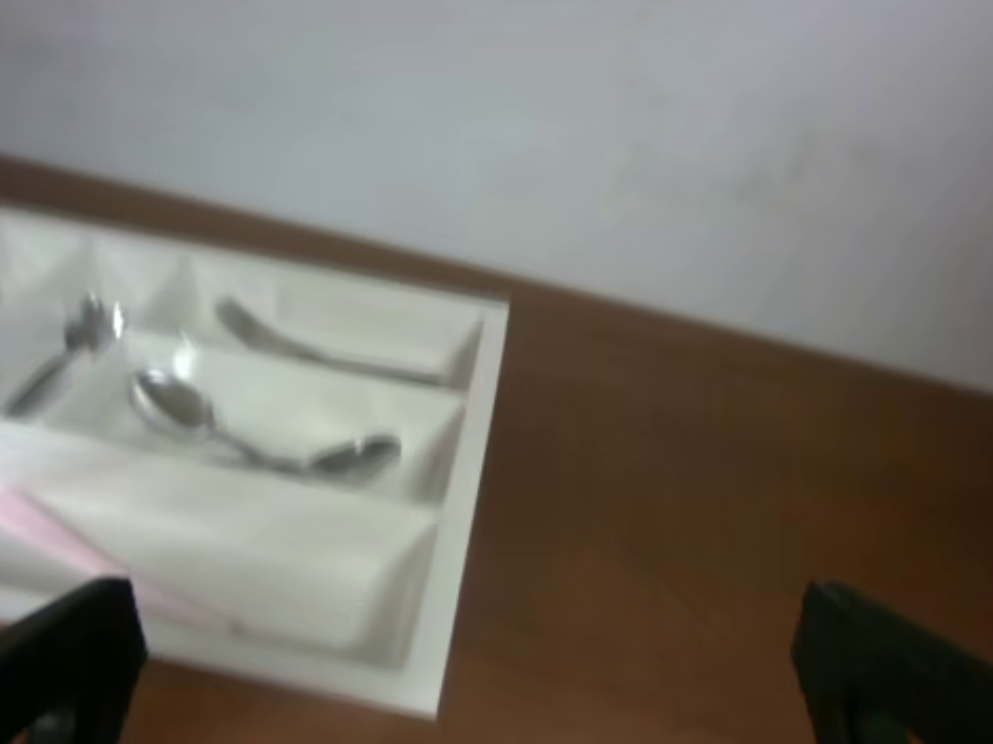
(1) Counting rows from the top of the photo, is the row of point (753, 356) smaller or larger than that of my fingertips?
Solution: smaller
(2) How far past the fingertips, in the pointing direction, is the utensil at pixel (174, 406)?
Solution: about 33.3 cm
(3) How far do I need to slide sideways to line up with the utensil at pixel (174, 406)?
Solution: left by 19.5 cm
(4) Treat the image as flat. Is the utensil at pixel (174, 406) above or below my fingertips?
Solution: above
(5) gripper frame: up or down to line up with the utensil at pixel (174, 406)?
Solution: down
